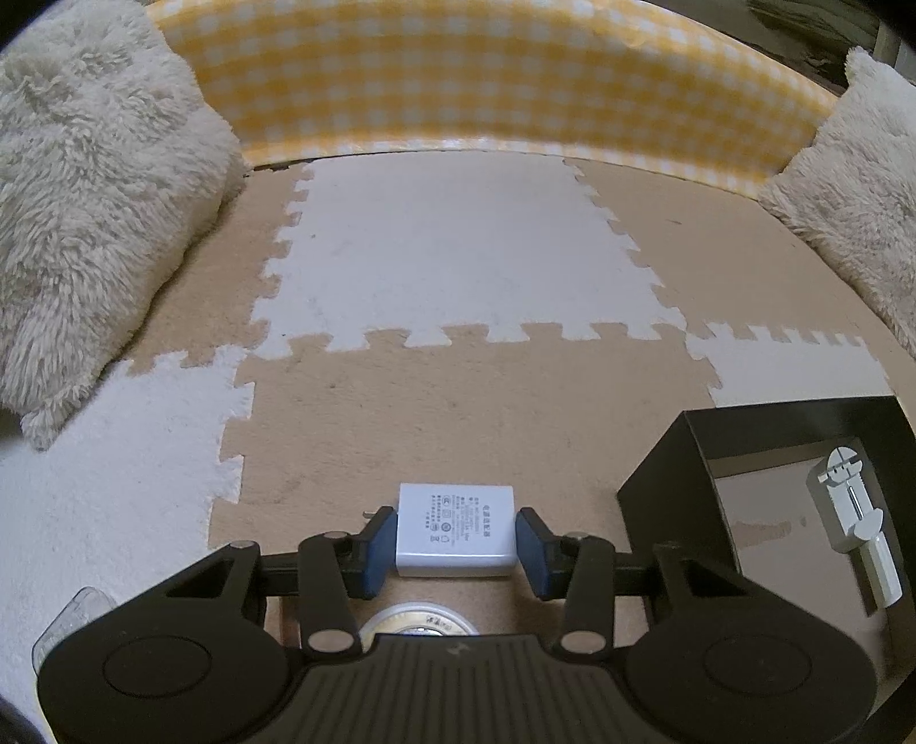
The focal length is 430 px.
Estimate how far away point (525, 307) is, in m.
0.263
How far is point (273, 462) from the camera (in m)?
0.195
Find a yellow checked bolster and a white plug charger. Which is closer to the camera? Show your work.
Yellow checked bolster: pixel (612, 81), depth ≈ 32.2 cm
White plug charger: pixel (453, 530), depth ≈ 15.1 cm
Compare the depths: 15.1 < 32.2
Answer: white plug charger
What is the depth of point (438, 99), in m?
0.351
